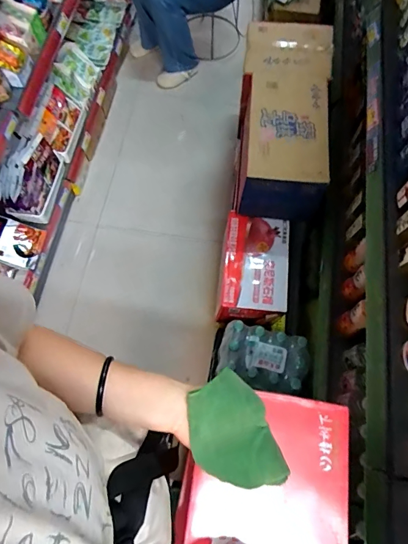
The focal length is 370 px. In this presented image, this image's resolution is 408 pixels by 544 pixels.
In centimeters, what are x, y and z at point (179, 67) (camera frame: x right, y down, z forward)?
(-12.6, -103.8, 189.6)

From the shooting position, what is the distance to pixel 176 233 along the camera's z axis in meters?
1.75

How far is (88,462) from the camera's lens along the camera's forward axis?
11.58 inches

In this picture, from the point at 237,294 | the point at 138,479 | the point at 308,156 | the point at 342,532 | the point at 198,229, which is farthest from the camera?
the point at 198,229

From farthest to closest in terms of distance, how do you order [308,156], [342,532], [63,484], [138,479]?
[308,156]
[342,532]
[138,479]
[63,484]

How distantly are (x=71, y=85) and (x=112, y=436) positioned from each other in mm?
1520

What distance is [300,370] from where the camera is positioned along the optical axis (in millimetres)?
1032

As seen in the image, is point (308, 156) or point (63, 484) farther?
point (308, 156)

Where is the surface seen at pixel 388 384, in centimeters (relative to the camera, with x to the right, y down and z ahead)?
(35.3, 21.5, 71.4)

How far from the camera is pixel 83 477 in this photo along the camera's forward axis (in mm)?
283

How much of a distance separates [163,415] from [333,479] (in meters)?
0.27

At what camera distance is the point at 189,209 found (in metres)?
1.79

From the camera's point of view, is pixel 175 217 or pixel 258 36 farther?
pixel 175 217

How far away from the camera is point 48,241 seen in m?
1.47

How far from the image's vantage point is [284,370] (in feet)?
3.34

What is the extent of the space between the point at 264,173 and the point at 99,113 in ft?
3.36

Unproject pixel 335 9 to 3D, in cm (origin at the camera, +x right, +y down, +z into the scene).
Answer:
(60.6, -120.7, 171.7)

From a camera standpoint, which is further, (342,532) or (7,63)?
(7,63)

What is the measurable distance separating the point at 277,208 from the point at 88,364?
0.85 meters

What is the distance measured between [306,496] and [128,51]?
2010 mm

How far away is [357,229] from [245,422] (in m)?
0.80

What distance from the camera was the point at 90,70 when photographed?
5.425 feet

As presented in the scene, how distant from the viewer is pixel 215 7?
5.956 feet
